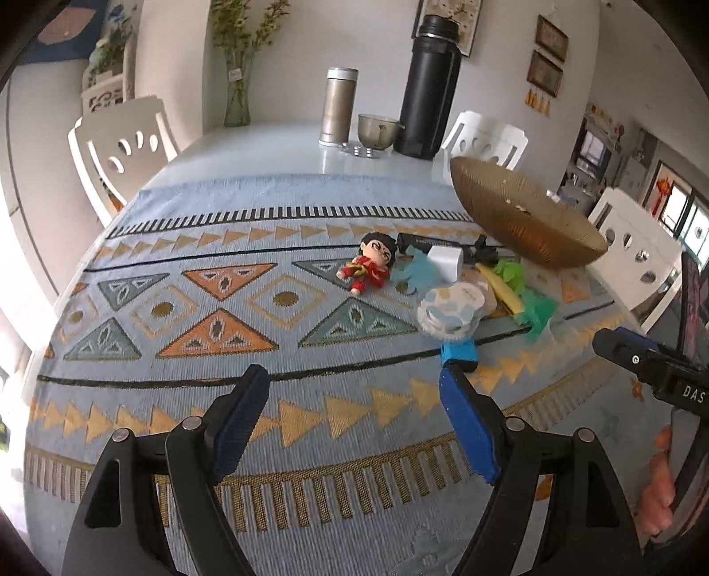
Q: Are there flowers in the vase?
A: Yes, there are flowers in the vase.
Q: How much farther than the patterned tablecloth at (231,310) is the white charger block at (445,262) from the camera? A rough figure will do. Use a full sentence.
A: The depth gap between the patterned tablecloth at (231,310) and the farther white charger block at (445,262) is 33 millimeters.
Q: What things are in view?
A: A patterned cloth on a table, a small doll, a pile of small items, a large brown bowl, a metal cup, two bottles, a vase of flowers, white chairs and gripper fingers are in view.
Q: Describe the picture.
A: A gripper faces a table with a patterned cloth, where small objects lie in a pile by a tilted brown bowl, with chairs and bottles behind.
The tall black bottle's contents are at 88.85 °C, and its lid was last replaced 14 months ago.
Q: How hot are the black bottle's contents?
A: 88.85 °C
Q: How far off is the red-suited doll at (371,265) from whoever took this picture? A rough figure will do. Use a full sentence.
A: The camera is separated from the red-suited doll at (371,265) by 213 millimeters.
